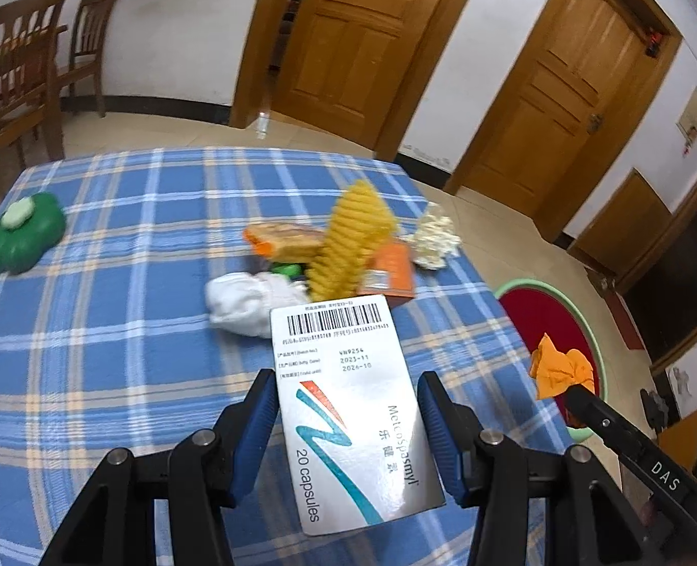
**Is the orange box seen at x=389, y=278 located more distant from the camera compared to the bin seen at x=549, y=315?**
nope

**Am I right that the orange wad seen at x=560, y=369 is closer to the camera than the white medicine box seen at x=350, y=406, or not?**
nope

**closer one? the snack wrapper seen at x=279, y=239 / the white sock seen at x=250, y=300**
the white sock

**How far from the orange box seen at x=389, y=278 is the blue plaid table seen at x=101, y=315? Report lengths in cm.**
20.7 cm

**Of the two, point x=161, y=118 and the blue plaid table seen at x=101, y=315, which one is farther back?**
point x=161, y=118

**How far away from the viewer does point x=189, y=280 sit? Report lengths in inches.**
8.5 in

